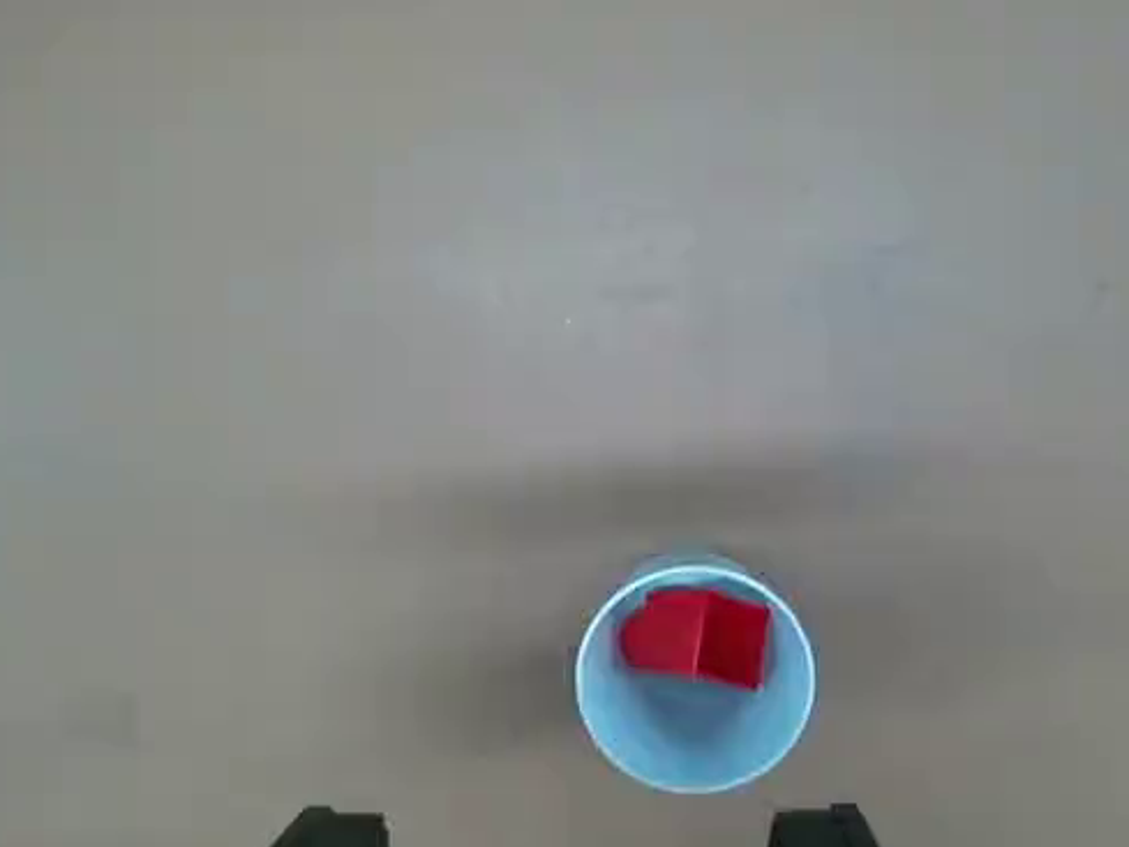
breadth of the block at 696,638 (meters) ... 0.031
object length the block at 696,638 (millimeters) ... 57
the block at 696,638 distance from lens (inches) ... 12.2
